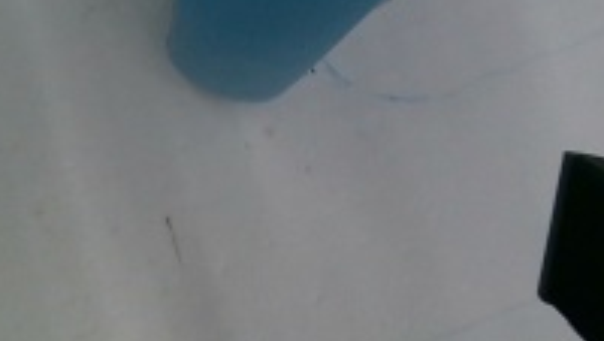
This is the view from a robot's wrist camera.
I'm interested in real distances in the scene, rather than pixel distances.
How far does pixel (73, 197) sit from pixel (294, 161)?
About 0.070m apart.
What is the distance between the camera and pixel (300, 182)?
Close to 0.212m.
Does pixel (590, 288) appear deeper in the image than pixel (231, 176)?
no
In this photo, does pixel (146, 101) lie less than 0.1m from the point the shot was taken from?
no
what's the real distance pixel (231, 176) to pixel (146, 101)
They're about 0.036m apart.
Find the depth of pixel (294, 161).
That's 0.212m.
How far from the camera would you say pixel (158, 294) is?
About 0.200m from the camera.
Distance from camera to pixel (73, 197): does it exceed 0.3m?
no
